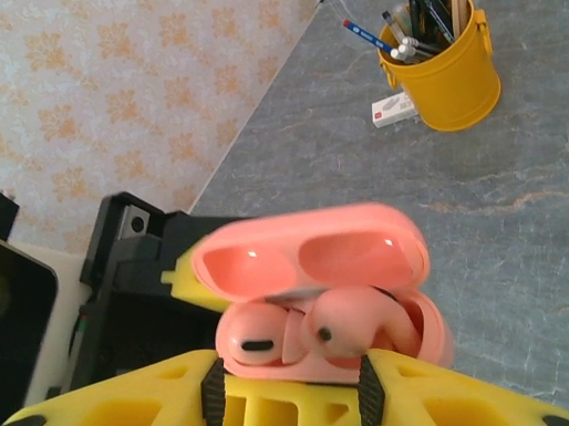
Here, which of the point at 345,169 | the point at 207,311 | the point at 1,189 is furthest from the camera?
the point at 1,189

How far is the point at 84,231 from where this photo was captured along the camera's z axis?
27.19 inches

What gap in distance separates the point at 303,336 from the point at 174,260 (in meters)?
0.05

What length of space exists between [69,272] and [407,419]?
0.12 meters

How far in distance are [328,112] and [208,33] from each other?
259 mm

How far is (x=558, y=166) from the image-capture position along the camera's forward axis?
0.40m

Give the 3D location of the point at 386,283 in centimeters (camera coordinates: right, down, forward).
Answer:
(2.4, 1.6, 10.0)

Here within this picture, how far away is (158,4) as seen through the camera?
643mm

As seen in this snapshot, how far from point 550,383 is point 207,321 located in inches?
12.29

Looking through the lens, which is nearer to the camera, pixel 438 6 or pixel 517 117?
pixel 438 6

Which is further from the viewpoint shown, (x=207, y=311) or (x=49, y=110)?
(x=49, y=110)

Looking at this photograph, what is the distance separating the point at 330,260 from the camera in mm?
104

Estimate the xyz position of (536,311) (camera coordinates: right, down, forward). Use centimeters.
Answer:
(21.3, 8.3, 36.1)

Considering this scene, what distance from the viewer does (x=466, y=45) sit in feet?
1.28

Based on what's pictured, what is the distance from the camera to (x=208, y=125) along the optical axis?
0.77 meters

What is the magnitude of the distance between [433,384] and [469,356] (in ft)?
1.14

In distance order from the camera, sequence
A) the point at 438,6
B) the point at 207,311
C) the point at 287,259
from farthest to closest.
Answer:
the point at 438,6
the point at 207,311
the point at 287,259

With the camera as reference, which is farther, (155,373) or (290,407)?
(290,407)

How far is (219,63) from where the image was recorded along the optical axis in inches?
29.09

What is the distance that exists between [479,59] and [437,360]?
39.6cm

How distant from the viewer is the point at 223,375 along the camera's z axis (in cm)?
9.3

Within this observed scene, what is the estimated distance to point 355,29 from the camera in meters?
0.43

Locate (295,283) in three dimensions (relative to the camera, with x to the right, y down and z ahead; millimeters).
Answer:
(3, 17, 107)
